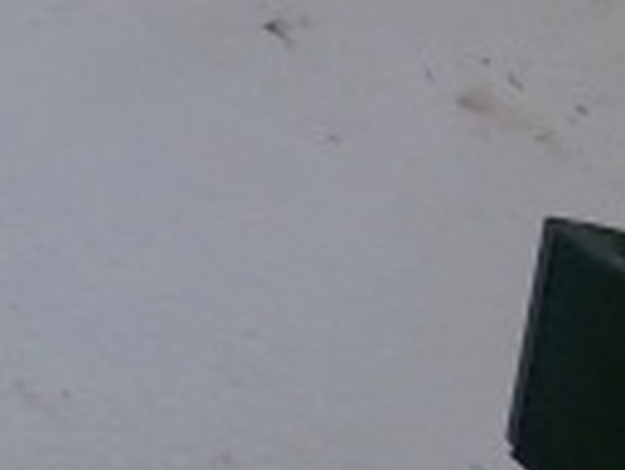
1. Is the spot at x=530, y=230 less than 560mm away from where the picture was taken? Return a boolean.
True
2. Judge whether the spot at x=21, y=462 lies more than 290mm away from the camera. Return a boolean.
False
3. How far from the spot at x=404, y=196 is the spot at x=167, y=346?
I'd say 69mm.
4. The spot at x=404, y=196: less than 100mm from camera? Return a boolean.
False
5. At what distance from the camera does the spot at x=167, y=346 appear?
Looks like 191mm.
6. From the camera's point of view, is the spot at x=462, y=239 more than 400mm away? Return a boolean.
False
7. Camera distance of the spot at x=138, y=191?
I'd estimate 219mm.
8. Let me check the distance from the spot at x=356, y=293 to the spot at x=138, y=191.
It's about 49mm.
